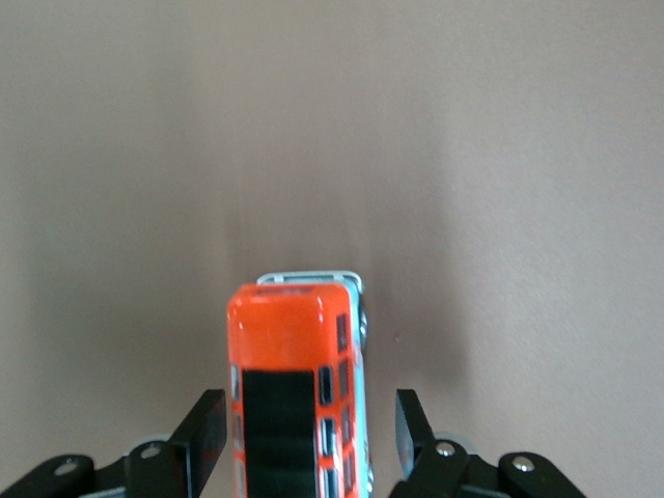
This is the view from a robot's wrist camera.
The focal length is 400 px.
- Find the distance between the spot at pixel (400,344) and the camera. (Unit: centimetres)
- 18.5 centimetres.
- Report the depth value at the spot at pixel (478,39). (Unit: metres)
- 0.175 metres.
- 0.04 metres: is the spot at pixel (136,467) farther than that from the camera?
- Yes.
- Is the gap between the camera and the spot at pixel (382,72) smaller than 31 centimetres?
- Yes.
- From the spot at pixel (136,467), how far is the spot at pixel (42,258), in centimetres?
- 17.8 centimetres.
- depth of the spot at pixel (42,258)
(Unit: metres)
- 0.228 metres.
